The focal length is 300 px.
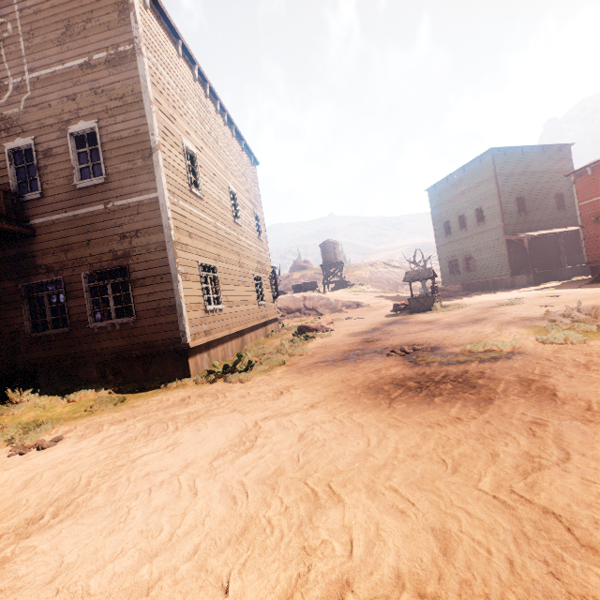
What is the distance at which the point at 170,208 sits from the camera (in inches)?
317

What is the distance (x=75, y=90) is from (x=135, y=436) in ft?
30.7

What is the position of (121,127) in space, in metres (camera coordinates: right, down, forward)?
(-4.79, -4.61, 8.04)

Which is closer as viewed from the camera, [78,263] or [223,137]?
[78,263]

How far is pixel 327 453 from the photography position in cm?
315

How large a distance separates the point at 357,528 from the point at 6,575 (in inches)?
102

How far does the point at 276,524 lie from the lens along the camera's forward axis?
227 cm

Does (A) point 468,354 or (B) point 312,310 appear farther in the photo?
(B) point 312,310

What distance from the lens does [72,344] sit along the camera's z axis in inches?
328

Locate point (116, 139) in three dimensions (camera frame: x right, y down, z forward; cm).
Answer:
(-493, -432, 806)

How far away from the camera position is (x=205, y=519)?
2.45 meters

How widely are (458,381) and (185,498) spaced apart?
4.12 m

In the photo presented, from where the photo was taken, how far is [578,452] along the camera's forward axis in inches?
101

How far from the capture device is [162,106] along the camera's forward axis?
28.2 ft

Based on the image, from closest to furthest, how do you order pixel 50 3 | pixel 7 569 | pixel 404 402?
pixel 7 569, pixel 404 402, pixel 50 3

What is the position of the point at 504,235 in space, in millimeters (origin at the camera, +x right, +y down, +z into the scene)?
(16142, -5061, 23641)

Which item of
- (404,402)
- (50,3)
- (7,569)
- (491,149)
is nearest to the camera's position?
(7,569)

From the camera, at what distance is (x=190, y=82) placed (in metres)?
11.0

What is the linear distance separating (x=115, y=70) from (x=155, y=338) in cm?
726

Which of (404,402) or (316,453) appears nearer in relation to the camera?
(316,453)

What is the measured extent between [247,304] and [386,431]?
10.6 metres

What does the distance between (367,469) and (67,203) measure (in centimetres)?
990

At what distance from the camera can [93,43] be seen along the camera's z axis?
812 cm
